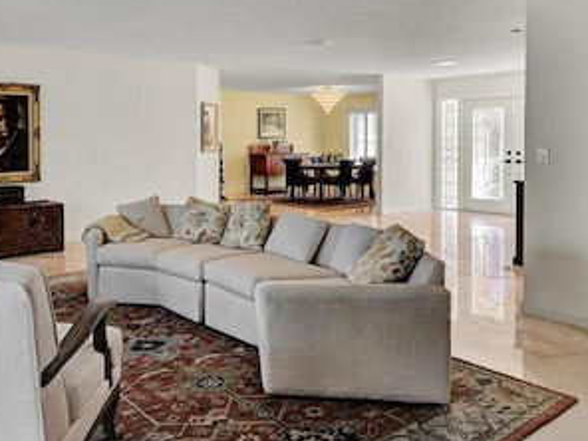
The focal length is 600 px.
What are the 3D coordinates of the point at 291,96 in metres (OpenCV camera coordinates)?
(-0.14, -3.07, 14.75)

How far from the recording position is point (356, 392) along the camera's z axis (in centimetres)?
321

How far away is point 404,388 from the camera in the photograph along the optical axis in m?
3.22

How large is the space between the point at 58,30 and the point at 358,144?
1002 centimetres

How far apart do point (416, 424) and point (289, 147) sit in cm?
1216

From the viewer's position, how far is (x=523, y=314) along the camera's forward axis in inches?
198

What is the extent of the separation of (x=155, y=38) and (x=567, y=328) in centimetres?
460

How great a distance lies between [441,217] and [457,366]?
22.7 feet

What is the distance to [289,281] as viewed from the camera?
138 inches

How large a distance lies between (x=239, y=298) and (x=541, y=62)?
2834mm

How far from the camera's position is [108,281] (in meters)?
4.68

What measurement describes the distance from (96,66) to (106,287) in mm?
3725

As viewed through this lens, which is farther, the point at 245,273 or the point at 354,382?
the point at 245,273

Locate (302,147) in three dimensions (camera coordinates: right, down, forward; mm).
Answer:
(138, -1866, 15397)

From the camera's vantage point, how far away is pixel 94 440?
263 centimetres

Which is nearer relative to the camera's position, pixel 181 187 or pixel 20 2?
pixel 20 2

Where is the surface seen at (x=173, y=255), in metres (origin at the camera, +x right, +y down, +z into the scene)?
(-0.91, 0.26, 4.42)

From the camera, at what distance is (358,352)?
316 cm

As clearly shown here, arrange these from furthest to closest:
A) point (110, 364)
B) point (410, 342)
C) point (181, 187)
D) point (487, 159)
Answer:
point (487, 159) > point (181, 187) > point (410, 342) > point (110, 364)

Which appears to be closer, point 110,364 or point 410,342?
point 110,364

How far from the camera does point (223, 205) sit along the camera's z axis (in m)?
5.02

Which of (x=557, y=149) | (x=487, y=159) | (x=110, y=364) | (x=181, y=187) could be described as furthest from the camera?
(x=487, y=159)

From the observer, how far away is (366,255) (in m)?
3.47
